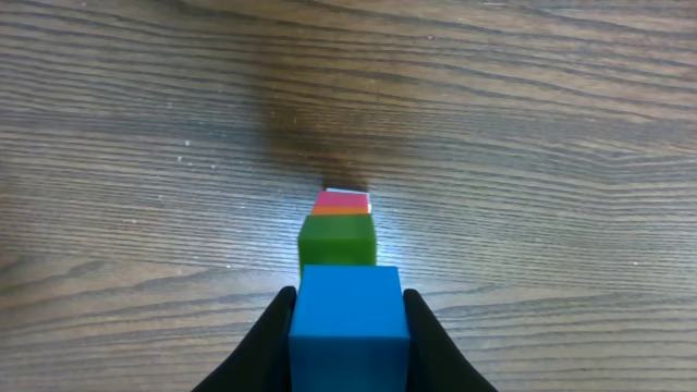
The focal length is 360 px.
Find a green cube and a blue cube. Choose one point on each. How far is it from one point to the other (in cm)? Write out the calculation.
Green cube: pixel (338, 241), depth ≈ 11.9 cm
Blue cube: pixel (349, 332), depth ≈ 7.7 cm
Gap in the image plane ≈ 1.5 cm
Depth gap = 11.9 - 7.7 = 4.2 cm
Total distance = √(gap in the image plane² + depth gap²) = √(1.5² + 4.2²) = 4.5 cm
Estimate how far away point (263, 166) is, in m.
0.214
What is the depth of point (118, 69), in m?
0.202
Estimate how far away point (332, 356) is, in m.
0.078
